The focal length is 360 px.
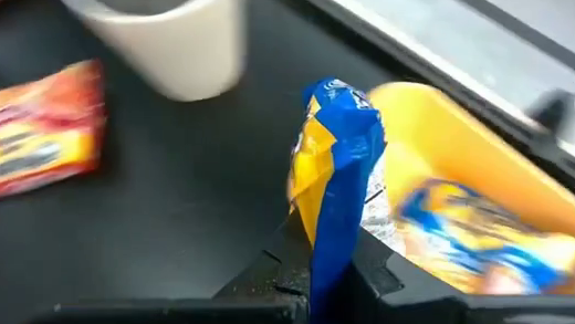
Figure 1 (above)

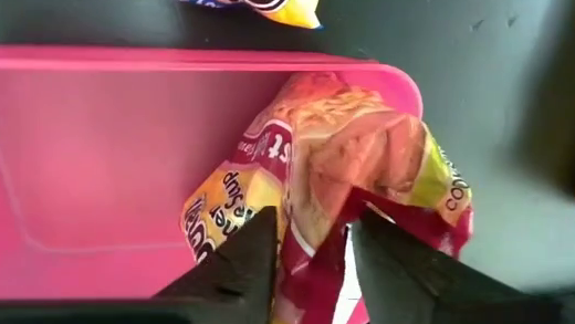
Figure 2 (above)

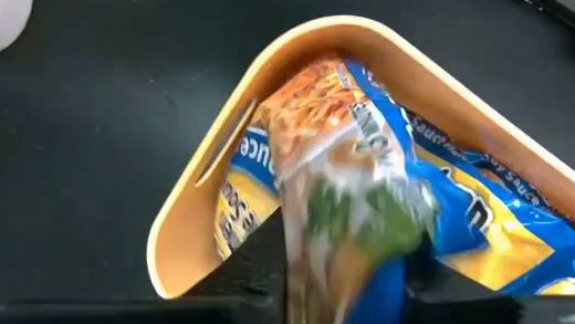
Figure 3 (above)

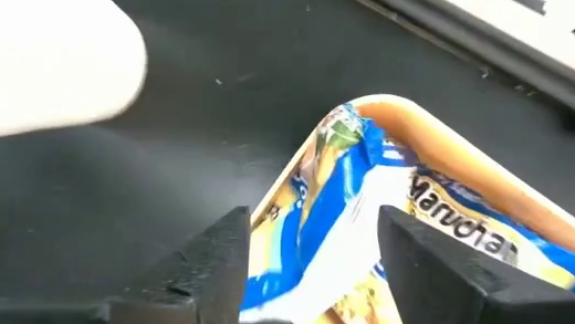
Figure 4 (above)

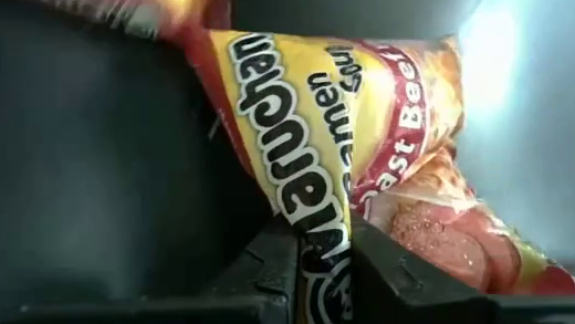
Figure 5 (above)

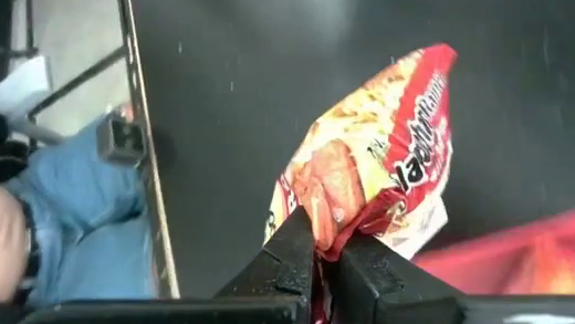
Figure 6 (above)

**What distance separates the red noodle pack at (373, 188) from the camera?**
approx. 89 millimeters

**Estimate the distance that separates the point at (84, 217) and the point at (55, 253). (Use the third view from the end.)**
approx. 45 millimeters

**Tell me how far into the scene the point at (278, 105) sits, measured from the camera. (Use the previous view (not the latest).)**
approx. 97 millimeters

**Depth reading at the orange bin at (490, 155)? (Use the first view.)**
approx. 290 millimeters

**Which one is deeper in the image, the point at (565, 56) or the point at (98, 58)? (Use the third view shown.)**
the point at (98, 58)

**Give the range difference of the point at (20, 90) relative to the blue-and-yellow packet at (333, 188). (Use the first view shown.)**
approx. 290 millimeters

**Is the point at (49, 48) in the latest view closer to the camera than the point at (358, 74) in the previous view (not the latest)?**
nope

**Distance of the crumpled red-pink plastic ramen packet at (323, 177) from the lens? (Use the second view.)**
approx. 92 millimeters

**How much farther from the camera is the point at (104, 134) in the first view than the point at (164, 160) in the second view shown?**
178 millimeters

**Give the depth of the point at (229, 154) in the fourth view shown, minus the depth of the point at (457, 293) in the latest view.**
216 millimeters

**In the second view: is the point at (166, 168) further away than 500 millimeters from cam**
nope

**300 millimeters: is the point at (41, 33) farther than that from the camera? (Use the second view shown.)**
nope

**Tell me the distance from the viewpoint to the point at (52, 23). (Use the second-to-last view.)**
approx. 137 millimeters

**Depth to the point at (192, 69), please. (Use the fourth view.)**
approx. 278 millimeters

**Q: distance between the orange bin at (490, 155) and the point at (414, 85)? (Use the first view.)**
approx. 83 millimeters

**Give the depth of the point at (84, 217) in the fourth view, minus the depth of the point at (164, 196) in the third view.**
66 millimeters

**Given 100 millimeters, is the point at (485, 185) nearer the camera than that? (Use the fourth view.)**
nope

